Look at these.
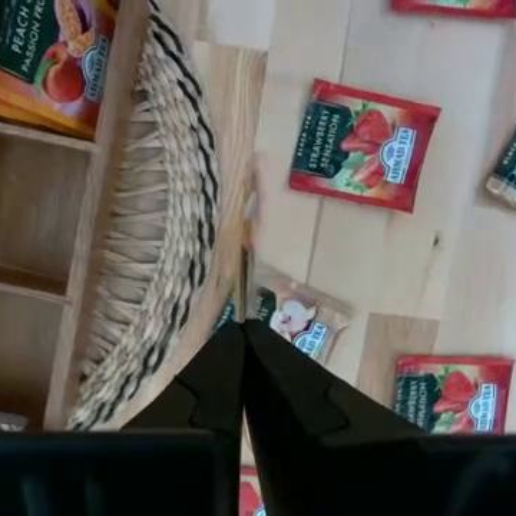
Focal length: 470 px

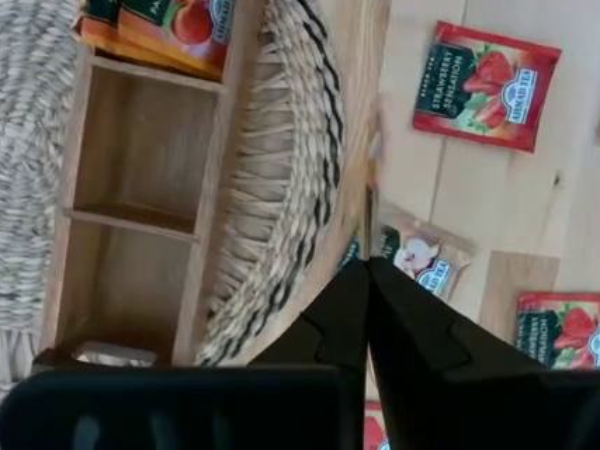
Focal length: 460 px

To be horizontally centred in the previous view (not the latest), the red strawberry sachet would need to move left.
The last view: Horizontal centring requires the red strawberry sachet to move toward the left.
